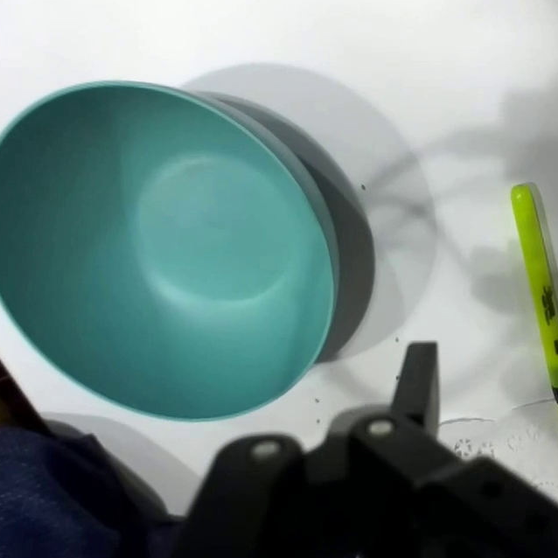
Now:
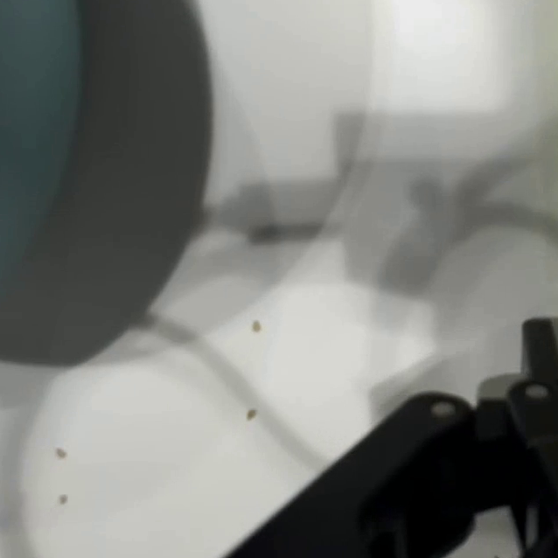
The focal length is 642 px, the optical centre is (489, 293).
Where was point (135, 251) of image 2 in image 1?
[338, 310]
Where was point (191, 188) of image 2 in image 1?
[360, 283]
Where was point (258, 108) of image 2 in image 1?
[385, 250]
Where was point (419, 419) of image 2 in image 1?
on the gripper
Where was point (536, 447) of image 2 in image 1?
on the gripper
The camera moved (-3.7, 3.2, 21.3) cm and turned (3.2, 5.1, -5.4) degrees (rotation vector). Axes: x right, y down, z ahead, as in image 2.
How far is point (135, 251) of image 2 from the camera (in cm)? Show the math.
Same point in image 1: (338, 310)
Lens distortion: small
Without the rotation = (338, 310) rotated by (-3.2, -5.1, 5.4) degrees = (273, 329)
Disparity in x = 273 − 135 = 138 px
Pixels from centre = 273 − 489 = -216 px
Depth = (focal length × move right − pixels from centre × move ahead) / disparity = (642 × (-3.7) − (-216) × 21.3) / 138 = (-2375.4 − (-4600.8)) / 138 = 2225.4 / 138 = 16.1 cm
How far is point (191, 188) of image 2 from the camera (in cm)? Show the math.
Same point in image 1: (360, 283)
Lens distortion: small
Without the rotation = (360, 283) rotated by (-3.2, -5.1, 5.4) degrees = (299, 304)
Disparity in y = 304 − 188 = 116 px
Pixels from centre = 304 − 293 = 11 px
Depth = (focal length × move down − pixels from centre × move ahead) / disparity = (642 × 3.2 − 11 × 21.3) / 116 = (2054.4 − 234.3) / 116 = 1820.1 / 116 = 15.7 cm
